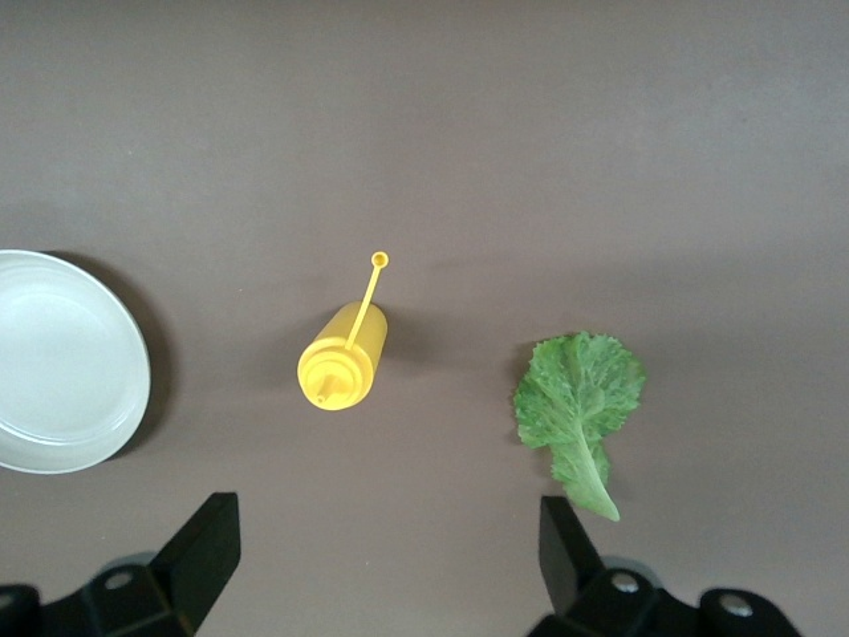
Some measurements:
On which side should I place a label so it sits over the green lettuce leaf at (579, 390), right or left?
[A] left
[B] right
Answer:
[B]
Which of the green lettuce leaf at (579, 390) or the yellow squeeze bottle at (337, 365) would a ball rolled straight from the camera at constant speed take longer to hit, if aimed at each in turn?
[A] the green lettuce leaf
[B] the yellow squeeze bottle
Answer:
[A]
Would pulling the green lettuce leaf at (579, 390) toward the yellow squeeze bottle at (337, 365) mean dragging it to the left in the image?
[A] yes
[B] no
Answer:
[A]
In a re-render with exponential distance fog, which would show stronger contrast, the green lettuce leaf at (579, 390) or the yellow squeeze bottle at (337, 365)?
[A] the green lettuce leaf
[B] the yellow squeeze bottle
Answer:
[B]
